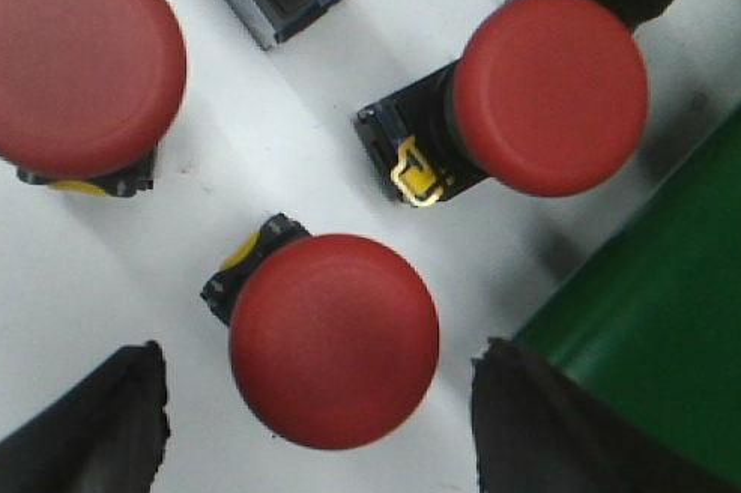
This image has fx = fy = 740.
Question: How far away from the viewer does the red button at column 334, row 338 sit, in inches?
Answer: 5.1 in

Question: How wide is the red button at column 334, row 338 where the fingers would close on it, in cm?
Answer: 3.7 cm

